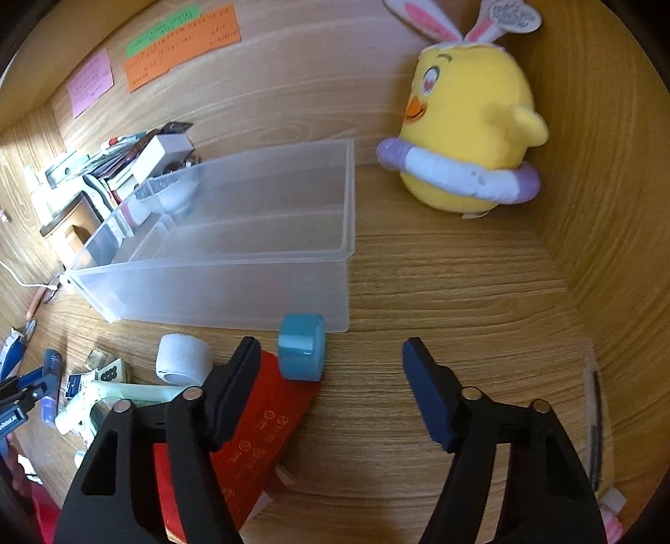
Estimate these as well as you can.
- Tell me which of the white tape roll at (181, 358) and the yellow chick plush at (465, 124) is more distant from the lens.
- the yellow chick plush
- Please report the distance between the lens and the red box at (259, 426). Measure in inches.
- 4.4 in
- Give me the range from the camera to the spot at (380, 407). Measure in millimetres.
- 130 mm
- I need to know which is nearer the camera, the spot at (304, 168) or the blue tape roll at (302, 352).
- the blue tape roll at (302, 352)
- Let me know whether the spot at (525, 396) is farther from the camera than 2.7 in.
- yes
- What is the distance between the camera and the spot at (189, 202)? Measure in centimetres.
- 27.0 cm
